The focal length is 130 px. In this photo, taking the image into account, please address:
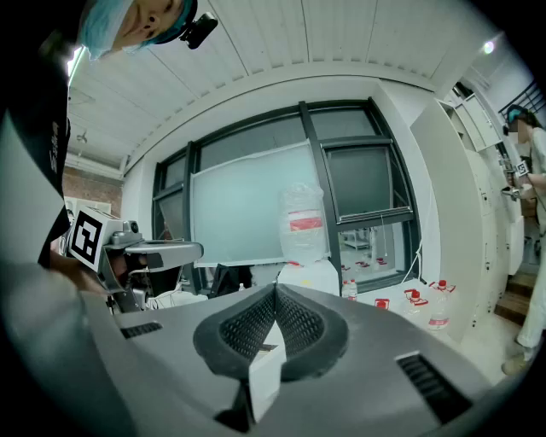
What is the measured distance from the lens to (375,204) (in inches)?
49.31

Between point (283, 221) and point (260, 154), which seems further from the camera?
point (260, 154)

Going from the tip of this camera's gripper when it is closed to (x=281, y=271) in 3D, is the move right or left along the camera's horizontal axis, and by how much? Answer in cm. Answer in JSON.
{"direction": "right", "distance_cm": 3.7}

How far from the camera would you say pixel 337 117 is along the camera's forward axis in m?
1.40

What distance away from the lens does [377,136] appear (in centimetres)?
109.5

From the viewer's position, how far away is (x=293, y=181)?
1365mm

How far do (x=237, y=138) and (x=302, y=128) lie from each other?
3.021 feet

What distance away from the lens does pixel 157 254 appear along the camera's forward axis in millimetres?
120

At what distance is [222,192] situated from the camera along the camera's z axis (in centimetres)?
155.3

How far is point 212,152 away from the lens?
174.1 cm

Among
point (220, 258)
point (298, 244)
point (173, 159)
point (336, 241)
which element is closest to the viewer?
point (298, 244)

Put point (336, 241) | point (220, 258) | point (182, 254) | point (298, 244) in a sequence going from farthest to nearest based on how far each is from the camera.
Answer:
point (220, 258), point (336, 241), point (298, 244), point (182, 254)

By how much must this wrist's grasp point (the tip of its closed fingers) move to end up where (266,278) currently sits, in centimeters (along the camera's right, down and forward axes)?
(-10.0, 65.3, 130.5)

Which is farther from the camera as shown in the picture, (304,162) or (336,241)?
(304,162)

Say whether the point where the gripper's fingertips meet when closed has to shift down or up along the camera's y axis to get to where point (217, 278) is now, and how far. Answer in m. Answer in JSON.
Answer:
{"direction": "down", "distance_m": 0.574}

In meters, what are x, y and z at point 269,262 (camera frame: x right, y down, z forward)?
(-0.073, 0.486, 1.359)

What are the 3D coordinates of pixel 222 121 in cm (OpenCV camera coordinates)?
(-77.6, -139.6, 153.4)

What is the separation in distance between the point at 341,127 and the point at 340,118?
172 millimetres

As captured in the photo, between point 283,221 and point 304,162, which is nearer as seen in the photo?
point 283,221

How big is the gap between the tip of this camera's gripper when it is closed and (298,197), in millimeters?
600

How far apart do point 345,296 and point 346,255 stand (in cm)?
66.2

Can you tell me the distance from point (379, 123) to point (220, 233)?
2.50 m

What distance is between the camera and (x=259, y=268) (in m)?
1.43

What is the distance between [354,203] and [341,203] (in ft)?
0.51

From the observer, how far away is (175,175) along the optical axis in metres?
1.91

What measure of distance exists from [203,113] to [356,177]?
2129mm

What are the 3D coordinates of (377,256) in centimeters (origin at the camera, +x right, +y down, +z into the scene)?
(133.8, 50.9, 140.3)
